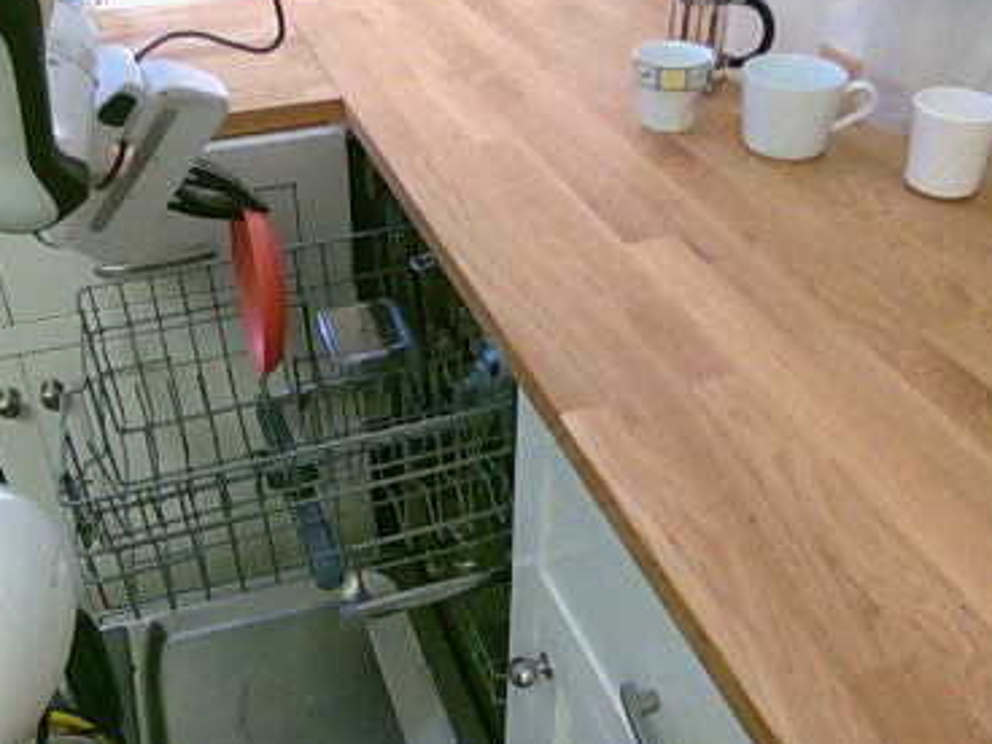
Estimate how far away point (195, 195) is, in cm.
97.3
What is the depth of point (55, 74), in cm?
74.0
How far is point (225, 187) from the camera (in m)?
0.987
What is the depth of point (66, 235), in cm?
93.5
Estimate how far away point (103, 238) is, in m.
0.955
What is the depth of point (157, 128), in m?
0.899
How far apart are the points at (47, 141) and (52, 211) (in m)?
0.070
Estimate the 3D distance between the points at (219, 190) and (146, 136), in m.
0.099
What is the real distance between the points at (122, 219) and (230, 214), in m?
0.103
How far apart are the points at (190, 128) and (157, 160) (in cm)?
4.2
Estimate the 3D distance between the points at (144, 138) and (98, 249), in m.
0.125
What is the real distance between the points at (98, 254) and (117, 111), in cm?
16.8
